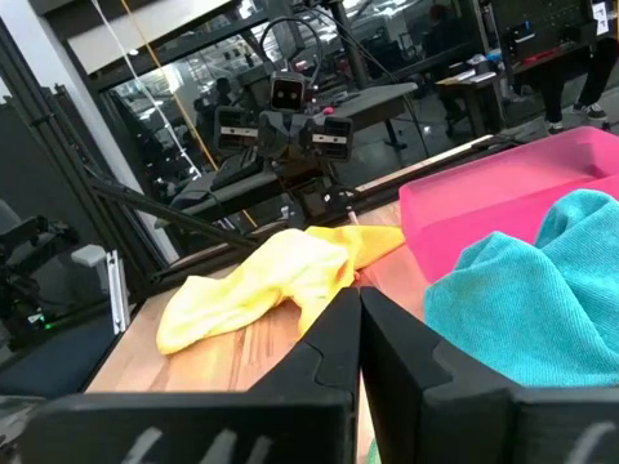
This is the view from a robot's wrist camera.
[INFO] distance camera to the spot at (22, 365) (cm): 156
[INFO] the spot at (550, 325) z-depth (cm): 30
[INFO] the spot at (569, 145) depth value (cm): 53
[INFO] the spot at (80, 45) camera range (cm): 352
[INFO] measured depth of the spot at (280, 435) (cm): 4
